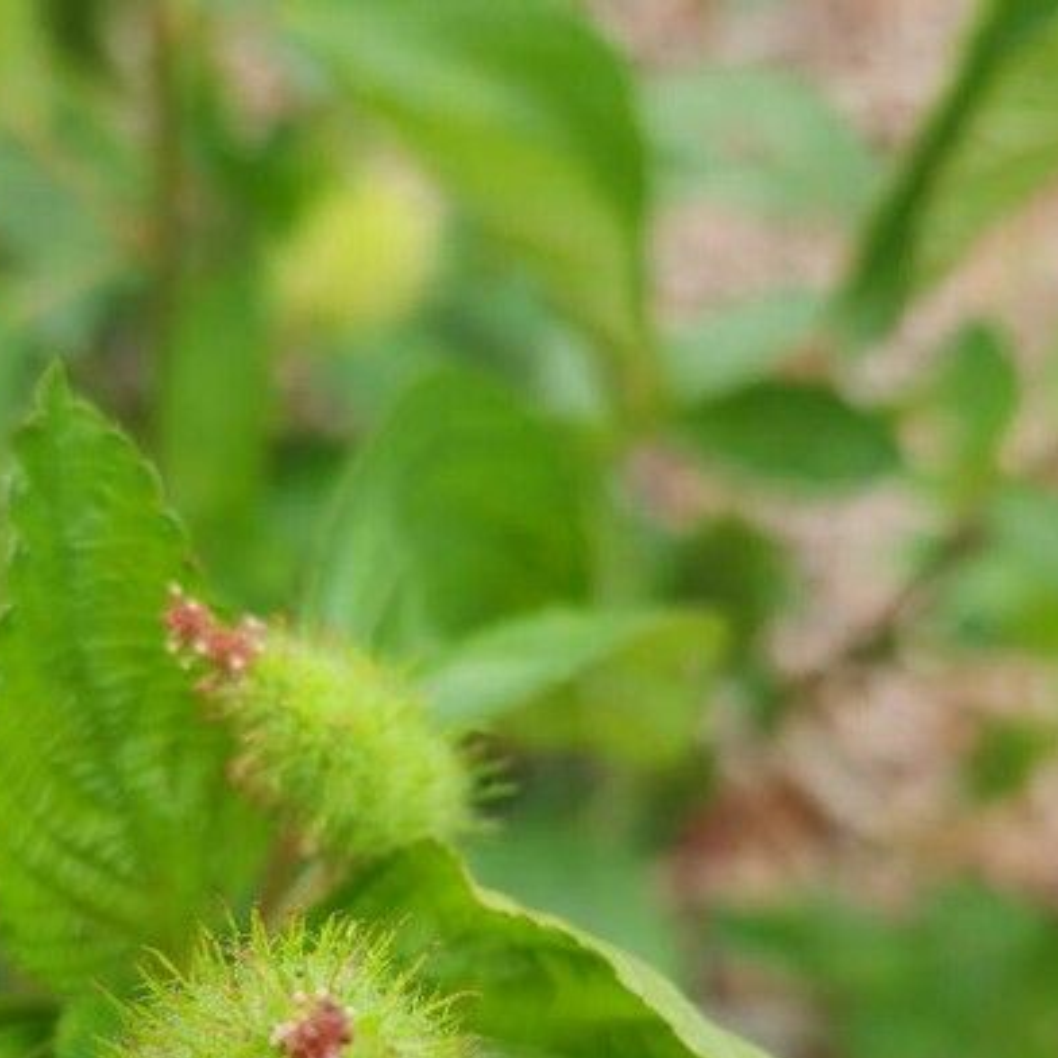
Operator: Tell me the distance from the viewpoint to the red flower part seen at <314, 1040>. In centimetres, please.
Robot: 12.6
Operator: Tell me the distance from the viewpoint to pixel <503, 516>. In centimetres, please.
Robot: 18.4
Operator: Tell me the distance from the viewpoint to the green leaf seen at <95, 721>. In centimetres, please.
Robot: 14.3
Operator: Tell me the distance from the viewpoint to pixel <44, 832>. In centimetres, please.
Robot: 14.2
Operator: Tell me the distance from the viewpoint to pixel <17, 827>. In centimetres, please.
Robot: 14.0
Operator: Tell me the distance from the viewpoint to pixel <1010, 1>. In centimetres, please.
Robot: 18.8
